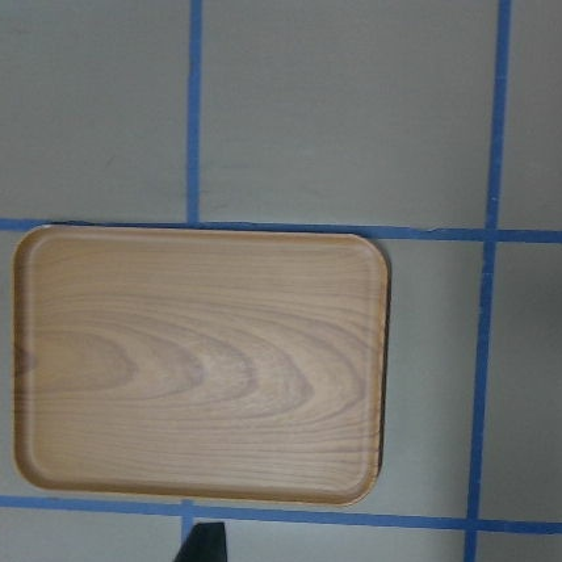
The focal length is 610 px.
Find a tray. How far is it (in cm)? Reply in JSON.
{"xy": [194, 361], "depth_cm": 51.3}
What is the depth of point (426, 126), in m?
0.49
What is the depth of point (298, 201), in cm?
49.8
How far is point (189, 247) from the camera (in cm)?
50.5
